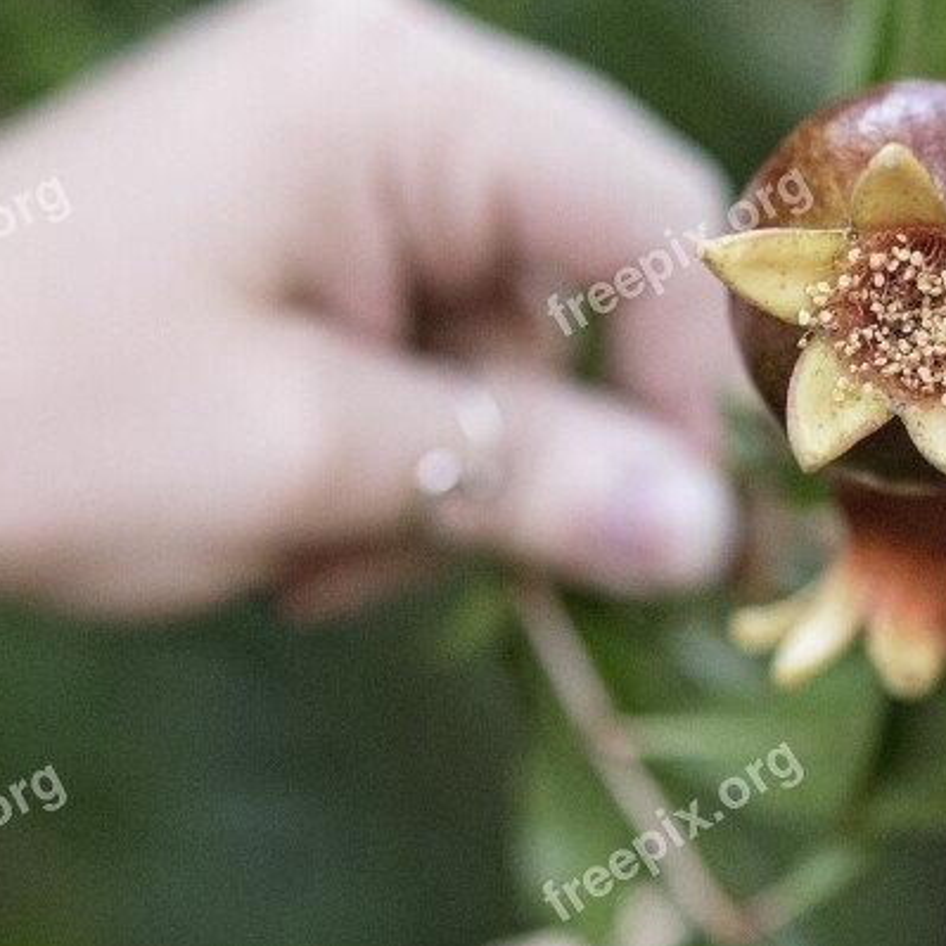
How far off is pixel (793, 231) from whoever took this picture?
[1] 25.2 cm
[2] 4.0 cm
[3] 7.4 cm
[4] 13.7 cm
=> [1]
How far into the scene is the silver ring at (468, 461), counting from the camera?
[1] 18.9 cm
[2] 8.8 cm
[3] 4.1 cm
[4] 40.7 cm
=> [4]
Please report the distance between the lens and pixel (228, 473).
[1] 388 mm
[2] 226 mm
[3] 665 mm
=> [1]
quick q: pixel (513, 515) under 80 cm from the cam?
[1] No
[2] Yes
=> [2]
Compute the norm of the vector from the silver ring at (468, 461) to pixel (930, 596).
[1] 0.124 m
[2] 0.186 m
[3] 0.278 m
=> [1]
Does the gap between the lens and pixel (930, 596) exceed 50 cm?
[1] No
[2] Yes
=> [1]
